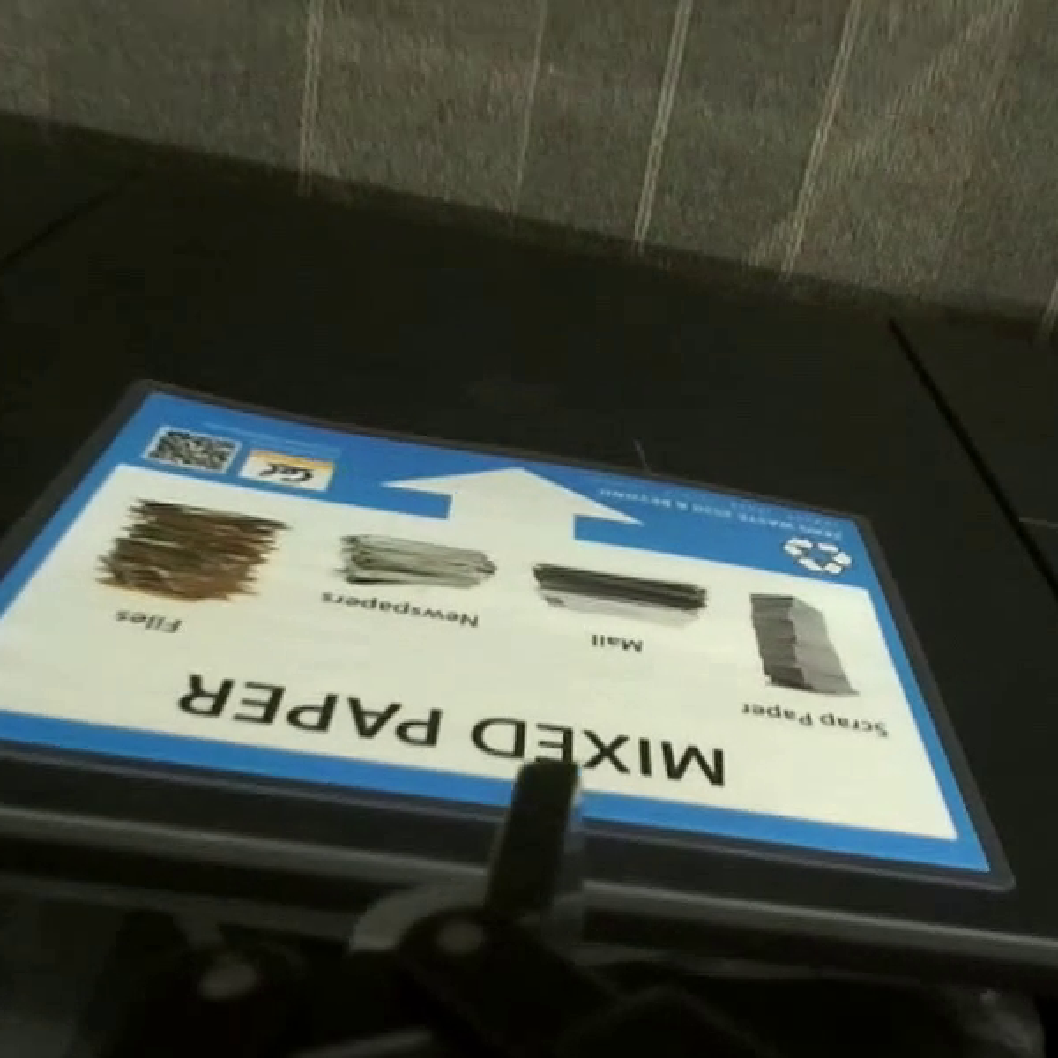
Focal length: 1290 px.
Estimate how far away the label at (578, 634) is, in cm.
39.6
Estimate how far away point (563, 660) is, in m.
0.394
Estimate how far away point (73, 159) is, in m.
0.749
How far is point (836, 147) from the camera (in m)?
0.894
